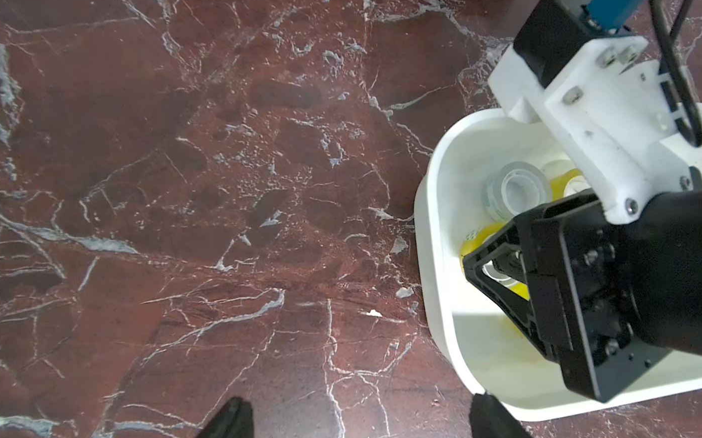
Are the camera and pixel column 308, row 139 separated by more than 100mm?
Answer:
yes
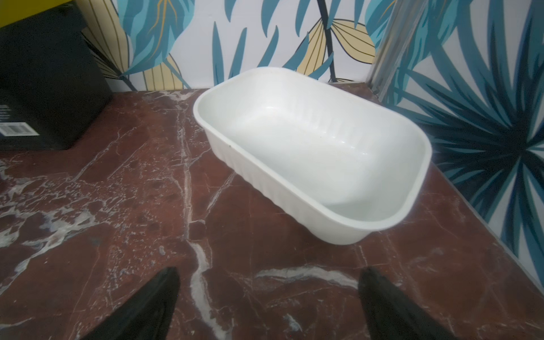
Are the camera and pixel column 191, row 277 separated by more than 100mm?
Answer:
yes
